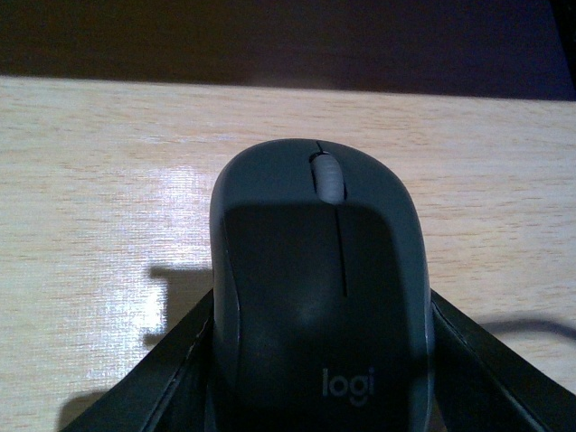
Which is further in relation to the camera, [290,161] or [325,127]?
[325,127]

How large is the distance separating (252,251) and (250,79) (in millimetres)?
72

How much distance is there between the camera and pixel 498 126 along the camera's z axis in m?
0.139

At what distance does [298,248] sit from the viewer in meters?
0.082

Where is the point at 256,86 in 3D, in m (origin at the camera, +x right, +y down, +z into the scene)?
(-0.011, -0.045, 0.126)

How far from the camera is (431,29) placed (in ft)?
0.479

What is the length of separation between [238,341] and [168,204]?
0.054 m

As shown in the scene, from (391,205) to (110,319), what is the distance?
0.272ft

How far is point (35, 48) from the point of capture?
0.116 metres

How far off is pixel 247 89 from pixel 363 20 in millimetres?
57

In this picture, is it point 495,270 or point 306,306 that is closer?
point 306,306

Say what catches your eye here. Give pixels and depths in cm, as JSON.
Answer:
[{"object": "mouse", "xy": [318, 289], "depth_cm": 7.9}]

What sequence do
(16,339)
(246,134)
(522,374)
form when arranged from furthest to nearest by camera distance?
(246,134)
(16,339)
(522,374)

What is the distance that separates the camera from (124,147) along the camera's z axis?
113 mm

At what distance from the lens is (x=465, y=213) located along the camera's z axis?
0.127m

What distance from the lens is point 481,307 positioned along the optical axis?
0.120 metres

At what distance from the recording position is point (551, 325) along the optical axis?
0.122 m

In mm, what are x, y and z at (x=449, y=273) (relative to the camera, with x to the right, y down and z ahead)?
(55, 19, 121)
